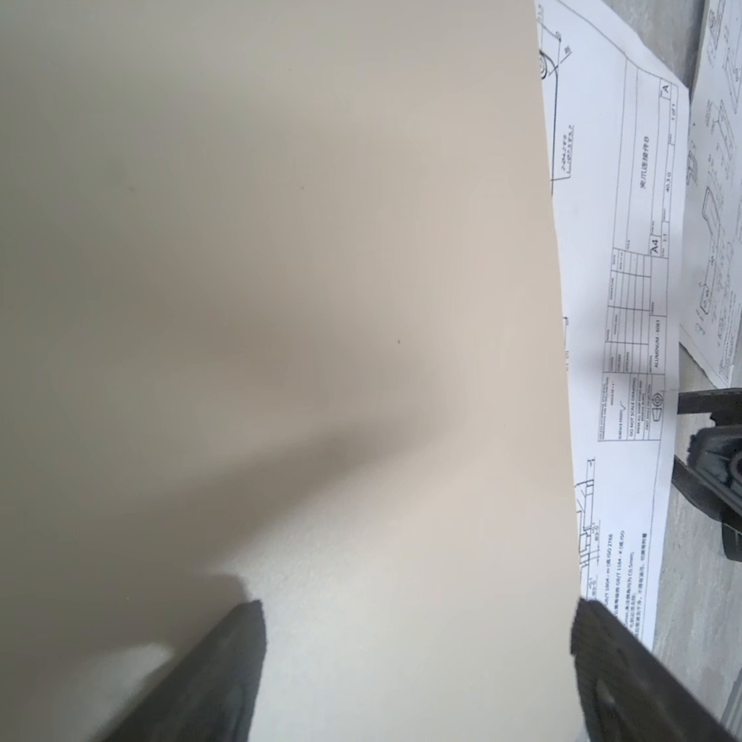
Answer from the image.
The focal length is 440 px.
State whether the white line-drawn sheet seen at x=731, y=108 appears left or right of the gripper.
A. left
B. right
B.

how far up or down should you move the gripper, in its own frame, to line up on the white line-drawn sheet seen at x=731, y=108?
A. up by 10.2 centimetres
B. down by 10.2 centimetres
A.

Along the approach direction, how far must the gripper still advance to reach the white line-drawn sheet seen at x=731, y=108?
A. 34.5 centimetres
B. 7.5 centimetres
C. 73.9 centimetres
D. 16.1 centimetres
A.

